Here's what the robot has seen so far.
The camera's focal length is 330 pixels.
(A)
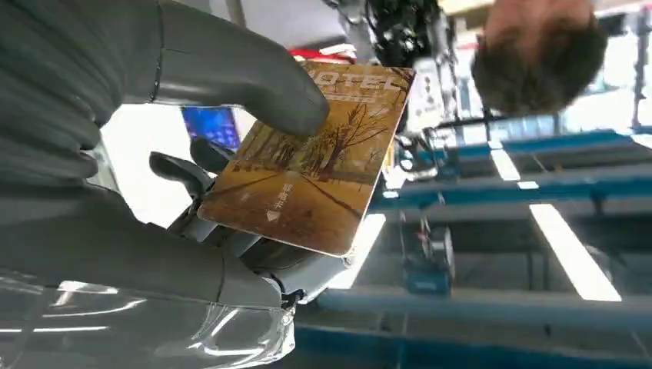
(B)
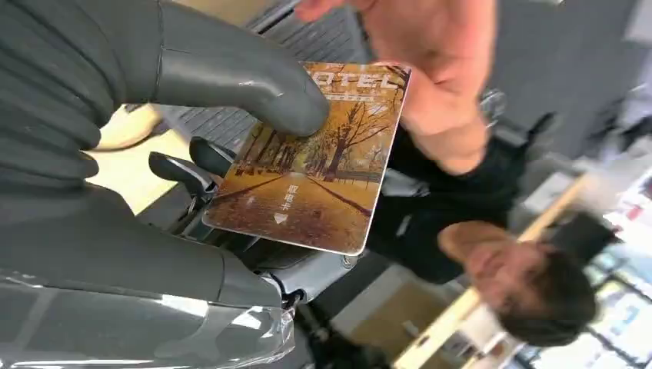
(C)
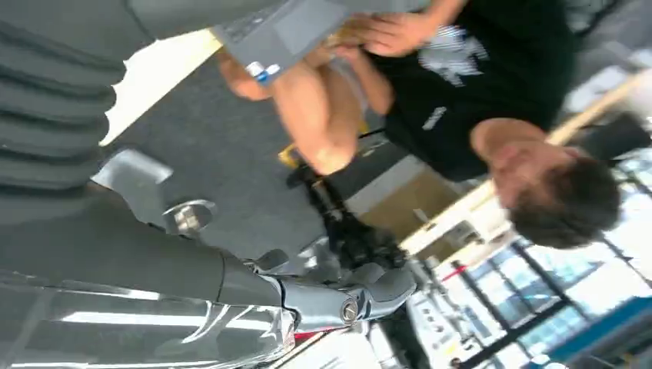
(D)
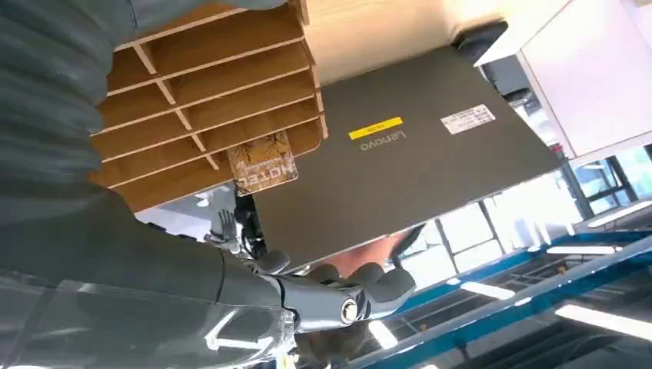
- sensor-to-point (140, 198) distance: 0.3 m
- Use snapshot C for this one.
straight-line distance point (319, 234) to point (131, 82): 3.0 m
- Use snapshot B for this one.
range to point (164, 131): 0.5 m
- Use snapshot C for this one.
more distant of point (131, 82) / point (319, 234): point (319, 234)
